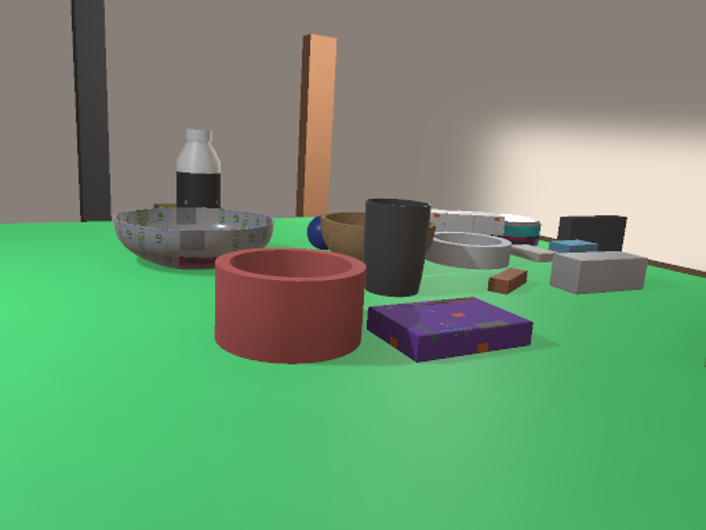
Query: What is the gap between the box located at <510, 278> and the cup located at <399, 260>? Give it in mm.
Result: 63 millimeters
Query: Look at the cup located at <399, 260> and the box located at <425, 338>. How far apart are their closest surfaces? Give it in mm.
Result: 61 millimeters
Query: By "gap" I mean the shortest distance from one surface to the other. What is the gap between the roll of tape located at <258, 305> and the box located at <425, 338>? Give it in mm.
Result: 7 millimeters
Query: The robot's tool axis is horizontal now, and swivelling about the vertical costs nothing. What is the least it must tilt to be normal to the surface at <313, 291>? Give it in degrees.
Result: 0 degrees
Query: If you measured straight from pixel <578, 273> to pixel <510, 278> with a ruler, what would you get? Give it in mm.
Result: 62 millimeters
